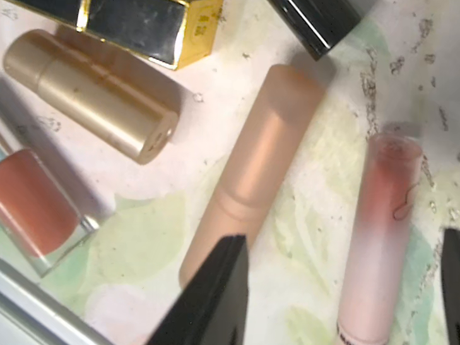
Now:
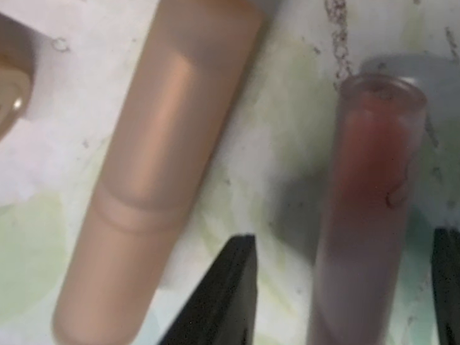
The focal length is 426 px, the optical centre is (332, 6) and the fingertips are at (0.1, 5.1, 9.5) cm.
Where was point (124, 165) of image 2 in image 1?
[237, 176]
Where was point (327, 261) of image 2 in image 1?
[354, 259]
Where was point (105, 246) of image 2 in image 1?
[221, 227]
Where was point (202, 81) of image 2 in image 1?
[284, 128]
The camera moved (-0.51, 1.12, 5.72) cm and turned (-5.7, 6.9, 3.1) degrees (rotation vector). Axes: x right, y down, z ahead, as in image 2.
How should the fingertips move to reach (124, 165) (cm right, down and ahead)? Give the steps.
Match in image 1: (237, 176)
Lens distortion: small
With the camera's turn undone = (237, 176) rotated by (5.7, -6.9, -3.1) degrees = (194, 139)
Parallax in x = 194 - 124 = 70 px
Pixels from centre = 194 - 332 = -138 px
Depth = (focal length * move right - pixels from centre * move ahead) / parallax = (426 * (-0.51) - (-138) * 5.72) / 70 = (-217.26 - (-789.36)) / 70 = 572.1 / 70 = 8.2 cm
Right of the camera ~ -4.0 cm
Down from the camera ~ 2.8 cm
Offset = (right, down, depth) - fingertips = (-4.0, 2.8, 8.2) - (0.1, 5.1, 9.5) = (-4.1, -2.3, -1.3) cm
Between the fingers? no
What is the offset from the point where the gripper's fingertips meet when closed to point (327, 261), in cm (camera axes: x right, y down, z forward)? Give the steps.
Match in image 1: (354, 259)
Lens distortion: small, but non-square pixels can throw off triangulation
Depth ~ 8.8 cm
Right of the camera ~ -0.1 cm
Down from the camera ~ 4.9 cm
Offset = (right, down, depth) - fingertips = (-0.1, 4.9, 8.8) - (0.1, 5.1, 9.5) = (-0.2, -0.2, -0.7) cm
Between the fingers? yes
